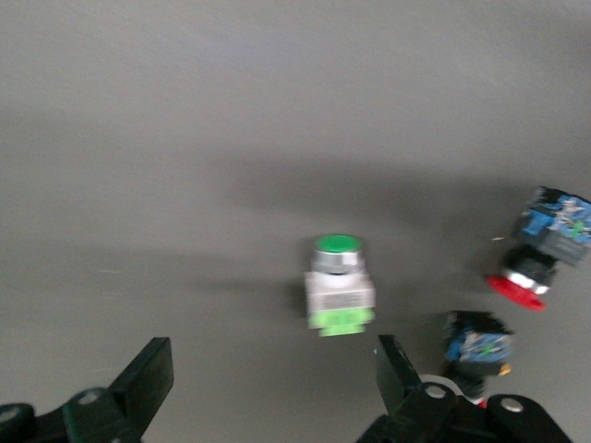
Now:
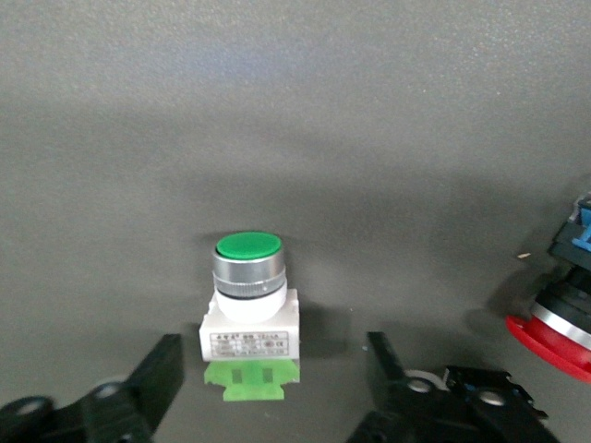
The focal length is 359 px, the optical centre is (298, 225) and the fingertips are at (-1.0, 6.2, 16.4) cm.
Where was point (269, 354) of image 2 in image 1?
[352, 306]
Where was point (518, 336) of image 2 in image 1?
[494, 286]
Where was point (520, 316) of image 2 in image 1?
[495, 275]
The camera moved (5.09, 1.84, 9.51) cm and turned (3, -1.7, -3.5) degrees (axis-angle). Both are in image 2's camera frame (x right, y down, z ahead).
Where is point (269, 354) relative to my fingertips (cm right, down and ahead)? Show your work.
In image 1: (352, 306)
Lens distortion: small
Corrected for the turn = (352, 306) rotated by (-3, 1.7, 3.5) degrees = (358, 330)
Shift in x = 358 − 269 = 89 px
Pixels from centre = 358 − 298 = 60 px
Depth = (focal length × move right − pixels from centre × move ahead) / shift = (359 × 5.09 − 60 × 9.51) / 89 = (1827.31 − 570.6) / 89 = 1256.71 / 89 = 14.1 cm
Right of the camera = (x − centre x) × depth / focal length = (269 − 298) × 14.1 / 359 = -1.1 cm
Down from the camera = (y − centre y) × depth / focal length = (354 − 225) × 14.1 / 359 = 5.1 cm
From the fingertips = (right, down, depth) − fingertips = (-1.1, 5.1, 14.1) − (-1.0, 6.2, 16.4) = (-0.1, -1.1, -2.3) cm
Is that point where the fingertips would close? maybe
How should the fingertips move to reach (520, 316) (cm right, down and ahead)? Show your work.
In image 1: (495, 275)
Lens distortion: small, but the parallax is too slight for a reliable depth
Depth ≈ 16.3 cm
Right of the camera = (x − centre x) × depth / focal length = (520 − 298) × 16.3 / 359 = 10.1 cm
Down from the camera = (y − centre y) × depth / focal length = (316 − 225) × 16.3 / 359 = 4.1 cm
From the fingertips = (right, down, depth) − fingertips = (10.1, 4.1, 16.3) − (-1.0, 6.2, 16.4) = (11.1, -2.1, -0.1) cm
Is that point where the fingertips would close? no
